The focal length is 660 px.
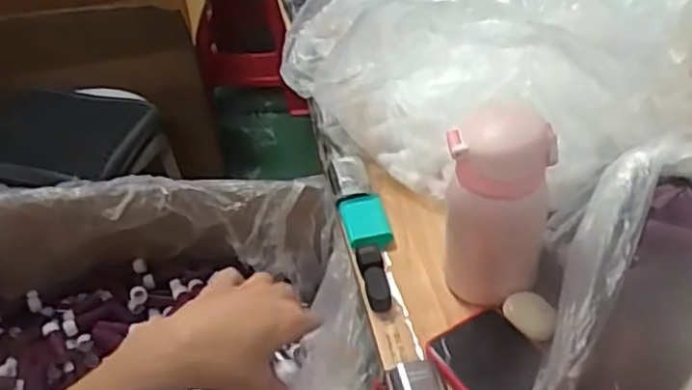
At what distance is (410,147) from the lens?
2.331 feet

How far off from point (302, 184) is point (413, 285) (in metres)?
0.31

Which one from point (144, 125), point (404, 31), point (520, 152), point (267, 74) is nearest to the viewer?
point (520, 152)

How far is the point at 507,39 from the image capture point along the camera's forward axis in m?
0.57

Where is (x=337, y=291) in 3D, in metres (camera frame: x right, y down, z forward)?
(-0.009, 0.110, 0.763)

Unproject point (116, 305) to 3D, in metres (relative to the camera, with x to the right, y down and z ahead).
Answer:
(-0.330, 0.159, 0.954)

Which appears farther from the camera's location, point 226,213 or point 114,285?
point 114,285

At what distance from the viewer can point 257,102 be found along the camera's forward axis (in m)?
2.10

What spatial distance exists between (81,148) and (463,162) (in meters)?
1.18

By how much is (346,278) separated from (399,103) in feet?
0.68

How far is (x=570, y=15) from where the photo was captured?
58.8cm

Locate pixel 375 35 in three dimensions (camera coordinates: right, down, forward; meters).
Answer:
(0.028, -0.153, 0.638)

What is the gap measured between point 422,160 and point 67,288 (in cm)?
65.8

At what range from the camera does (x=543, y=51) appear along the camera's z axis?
62.8 centimetres

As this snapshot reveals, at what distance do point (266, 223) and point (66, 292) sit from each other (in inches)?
16.05

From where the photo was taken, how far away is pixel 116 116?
4.631 ft

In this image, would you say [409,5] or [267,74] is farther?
[267,74]

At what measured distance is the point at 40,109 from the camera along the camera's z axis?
1.49 meters

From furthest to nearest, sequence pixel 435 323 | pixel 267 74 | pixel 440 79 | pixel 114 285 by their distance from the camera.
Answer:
pixel 267 74, pixel 114 285, pixel 440 79, pixel 435 323

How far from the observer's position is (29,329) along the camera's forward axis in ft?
3.20

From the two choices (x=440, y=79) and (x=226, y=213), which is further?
(x=226, y=213)

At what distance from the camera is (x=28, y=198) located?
35.55 inches

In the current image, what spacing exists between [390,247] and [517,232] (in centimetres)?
15.3
